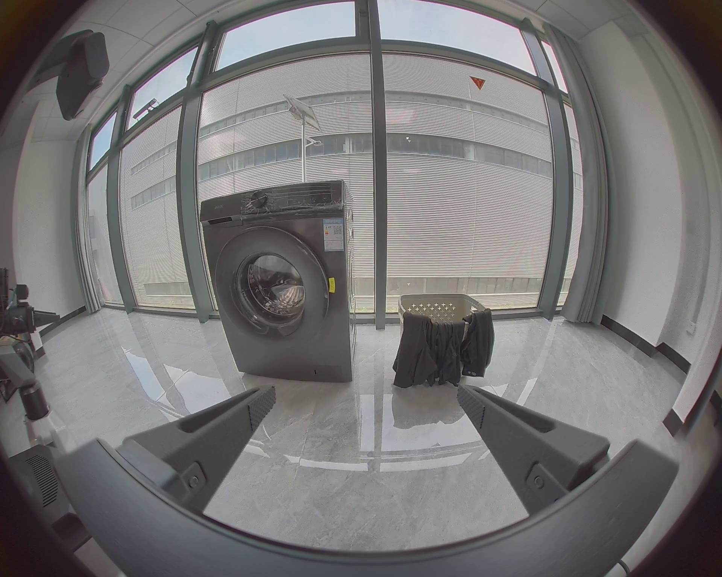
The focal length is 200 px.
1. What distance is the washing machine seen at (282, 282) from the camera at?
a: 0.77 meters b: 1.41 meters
a
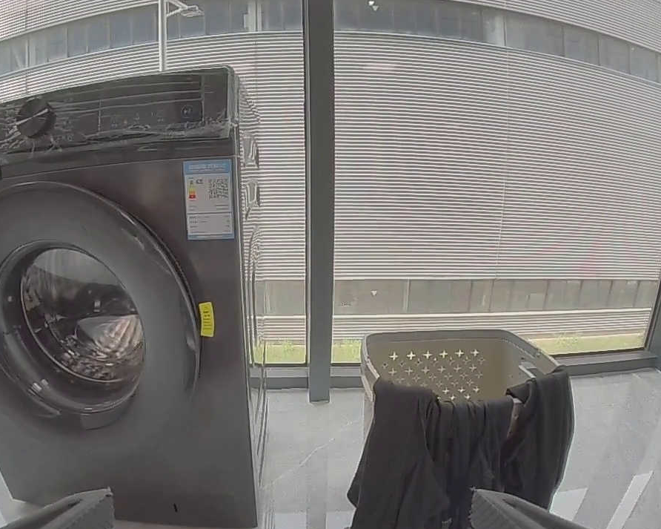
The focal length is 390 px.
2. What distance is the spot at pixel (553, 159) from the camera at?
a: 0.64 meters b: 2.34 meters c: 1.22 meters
c
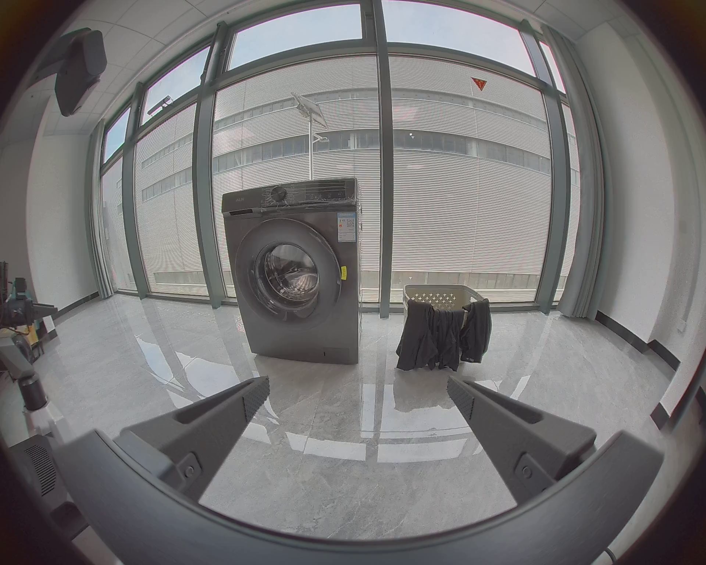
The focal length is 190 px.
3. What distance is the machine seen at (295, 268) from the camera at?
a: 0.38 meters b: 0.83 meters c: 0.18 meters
b
